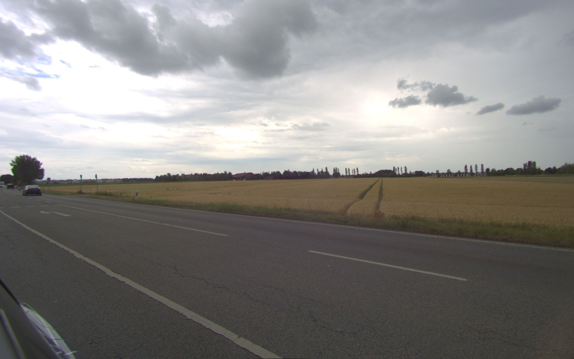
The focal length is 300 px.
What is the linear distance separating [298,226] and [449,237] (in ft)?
15.4

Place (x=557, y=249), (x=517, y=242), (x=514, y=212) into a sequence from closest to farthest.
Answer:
(x=557, y=249)
(x=517, y=242)
(x=514, y=212)

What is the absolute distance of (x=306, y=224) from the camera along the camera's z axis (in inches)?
427

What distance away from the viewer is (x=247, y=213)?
577 inches

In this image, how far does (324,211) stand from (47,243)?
38.7 feet

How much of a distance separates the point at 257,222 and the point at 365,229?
4.26m

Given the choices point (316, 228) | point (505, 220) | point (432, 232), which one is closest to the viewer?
point (432, 232)

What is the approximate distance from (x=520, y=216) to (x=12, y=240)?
17.1m

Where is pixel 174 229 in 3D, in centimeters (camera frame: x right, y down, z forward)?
(-359, 165, 990)

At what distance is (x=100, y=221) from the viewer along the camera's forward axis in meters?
12.4

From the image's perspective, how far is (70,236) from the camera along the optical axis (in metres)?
8.61

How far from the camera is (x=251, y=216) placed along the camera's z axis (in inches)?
547

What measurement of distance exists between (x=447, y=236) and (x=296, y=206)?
11146 millimetres

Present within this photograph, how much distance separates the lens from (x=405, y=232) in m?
9.05

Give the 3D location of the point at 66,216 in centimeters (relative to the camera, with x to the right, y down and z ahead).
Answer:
(-1056, 182, 1458)

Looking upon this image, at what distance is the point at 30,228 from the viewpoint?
10.4 m

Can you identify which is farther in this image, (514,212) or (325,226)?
(514,212)

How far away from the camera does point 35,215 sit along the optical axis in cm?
1529

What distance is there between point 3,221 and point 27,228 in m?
3.97

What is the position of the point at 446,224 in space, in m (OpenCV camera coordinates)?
(5.35, 1.47, 9.74)

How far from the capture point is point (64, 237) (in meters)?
8.45

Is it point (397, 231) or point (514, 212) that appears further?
point (514, 212)

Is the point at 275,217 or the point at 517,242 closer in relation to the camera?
the point at 517,242
